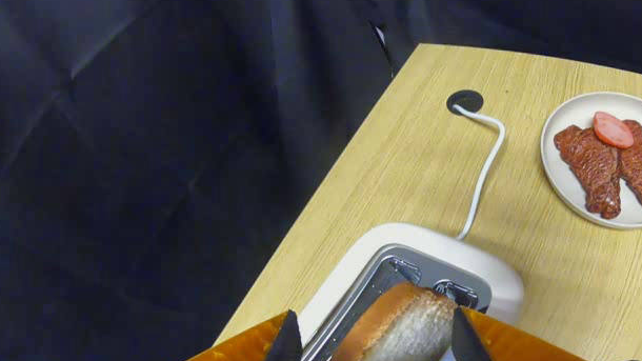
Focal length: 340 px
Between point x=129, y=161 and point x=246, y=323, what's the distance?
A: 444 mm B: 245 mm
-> A: 444 mm
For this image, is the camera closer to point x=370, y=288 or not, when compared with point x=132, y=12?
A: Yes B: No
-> A: Yes
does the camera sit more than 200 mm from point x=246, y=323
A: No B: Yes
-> B: Yes
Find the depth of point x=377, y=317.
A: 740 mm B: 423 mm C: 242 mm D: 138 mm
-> D: 138 mm
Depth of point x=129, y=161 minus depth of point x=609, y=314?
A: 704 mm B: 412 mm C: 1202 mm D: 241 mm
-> B: 412 mm
